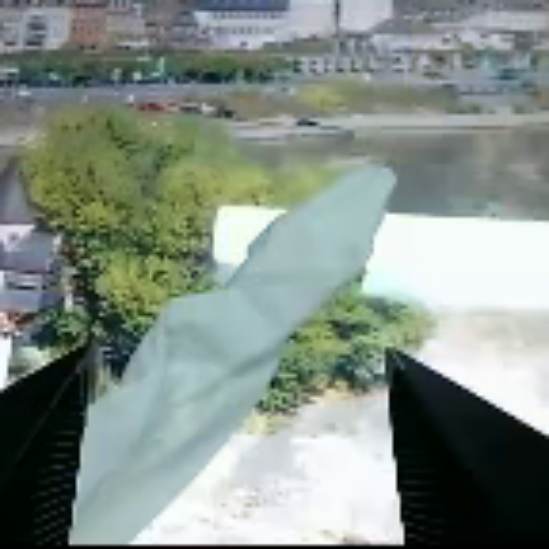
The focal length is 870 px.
1. Work out which of the surface at (200, 508) and the surface at (531, 28) is closer to the camera.
The surface at (200, 508).
2. Range to the surface at (432, 322)?
54.9 cm.
3. Give the 3D distance separating the surface at (539, 51) and the surface at (531, 28).
1.9 cm.
4. Hey, which is nearer the camera, the surface at (352, 493) or the surface at (211, 123)?
The surface at (352, 493).
5. Less than 30 cm between the lens and the surface at (93, 24)? (yes/no)
No.
